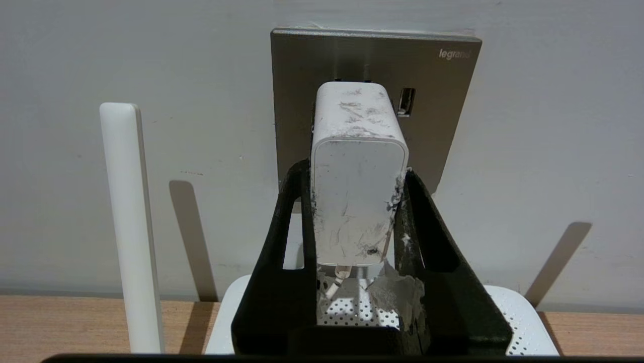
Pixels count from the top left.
Is the grey wall socket at (442, 101) nearer to the point the photo was taken from than pixel (7, 252)? -> Yes
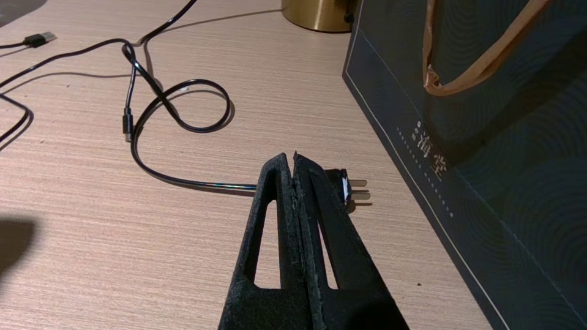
Is the dark paper bag at (526, 161) nearer to the point the photo was taken from than the black plug at (348, 186)? -> Yes
